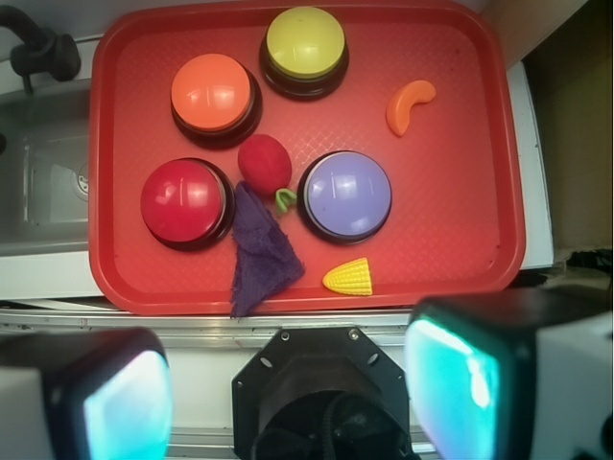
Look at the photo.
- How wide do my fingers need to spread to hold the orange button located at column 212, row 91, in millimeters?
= 69
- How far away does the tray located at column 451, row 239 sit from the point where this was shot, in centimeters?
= 30.2
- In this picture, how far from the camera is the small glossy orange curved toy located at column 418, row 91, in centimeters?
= 29.7
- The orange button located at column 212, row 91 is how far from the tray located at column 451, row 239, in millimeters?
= 260
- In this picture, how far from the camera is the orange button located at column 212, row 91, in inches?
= 10.7
